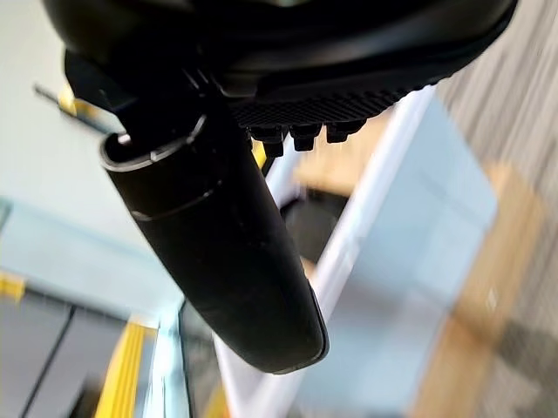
Along the viewing direction, how far away is the spot at pixel x=246, y=347 in centimetres?
=> 7.9 centimetres
I'm checking: the spot at pixel x=221, y=288 further than 3.7 centimetres from the camera?
=> Yes
What's the depth to the spot at pixel x=274, y=122 in centimetres?
=> 7.5 centimetres
Depth of the spot at pixel x=546, y=186 minus depth of the spot at pixel x=534, y=381 in centimetres?
=> 10.4 centimetres
which is deeper the spot at pixel x=369, y=38 or the spot at pixel x=343, y=161
=> The spot at pixel x=343, y=161
Using depth, how far is the spot at pixel x=246, y=347 from the spot at pixel x=369, y=38 in centimetres?
=> 8.1 centimetres
